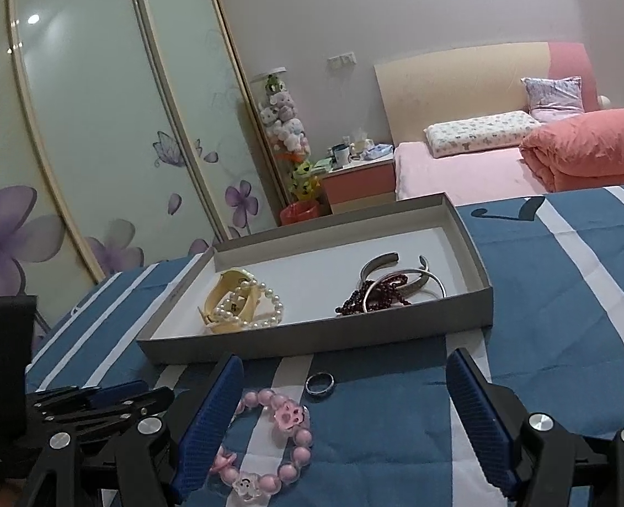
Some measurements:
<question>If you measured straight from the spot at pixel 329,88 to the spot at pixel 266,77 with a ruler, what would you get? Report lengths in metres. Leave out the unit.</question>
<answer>0.42</answer>
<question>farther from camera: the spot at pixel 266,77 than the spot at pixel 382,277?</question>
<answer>Yes</answer>
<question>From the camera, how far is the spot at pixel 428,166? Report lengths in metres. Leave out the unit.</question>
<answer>1.55</answer>
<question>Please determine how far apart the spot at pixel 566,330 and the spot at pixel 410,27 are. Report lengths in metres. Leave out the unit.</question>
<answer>2.18</answer>
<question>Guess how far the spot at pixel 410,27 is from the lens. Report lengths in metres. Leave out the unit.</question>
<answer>1.73</answer>
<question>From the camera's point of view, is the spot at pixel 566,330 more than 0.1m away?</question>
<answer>Yes</answer>
